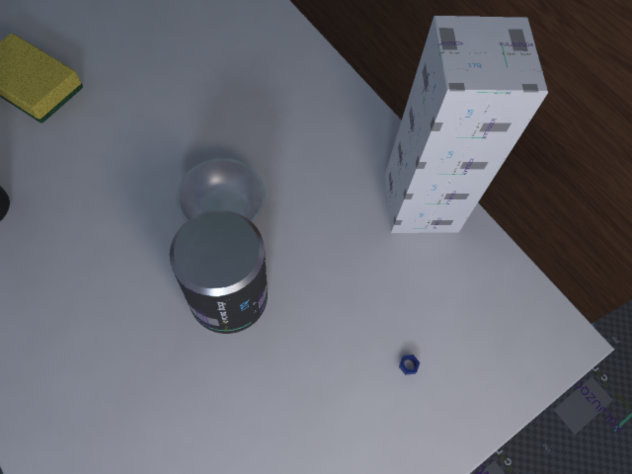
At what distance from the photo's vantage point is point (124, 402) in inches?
19.07

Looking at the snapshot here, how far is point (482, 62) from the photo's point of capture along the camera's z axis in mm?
390

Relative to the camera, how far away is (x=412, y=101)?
0.48 m

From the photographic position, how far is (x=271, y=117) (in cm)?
62.9

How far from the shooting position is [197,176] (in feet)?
1.86

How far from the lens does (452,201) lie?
0.52 metres

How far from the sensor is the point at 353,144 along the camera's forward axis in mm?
618

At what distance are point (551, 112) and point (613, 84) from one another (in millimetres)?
125

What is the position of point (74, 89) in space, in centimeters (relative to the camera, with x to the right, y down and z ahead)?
(-27.0, -16.5, 62.3)

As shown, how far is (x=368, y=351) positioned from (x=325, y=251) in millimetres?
108

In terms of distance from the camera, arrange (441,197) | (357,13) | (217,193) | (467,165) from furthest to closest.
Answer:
(357,13) → (217,193) → (441,197) → (467,165)

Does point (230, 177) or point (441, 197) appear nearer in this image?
point (441, 197)

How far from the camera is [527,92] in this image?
0.38 m

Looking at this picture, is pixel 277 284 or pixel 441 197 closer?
pixel 441 197

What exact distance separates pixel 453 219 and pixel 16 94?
47.6 centimetres

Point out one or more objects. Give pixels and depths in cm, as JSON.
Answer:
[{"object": "nut", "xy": [413, 360], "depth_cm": 51.0}, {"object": "sponge", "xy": [35, 79], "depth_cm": 60.1}, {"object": "box", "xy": [461, 119], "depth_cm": 40.7}, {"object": "can", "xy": [221, 270], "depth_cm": 42.6}]

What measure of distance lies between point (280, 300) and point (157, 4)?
0.42m

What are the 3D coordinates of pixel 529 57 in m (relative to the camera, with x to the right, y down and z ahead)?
(0.152, -0.127, 0.394)
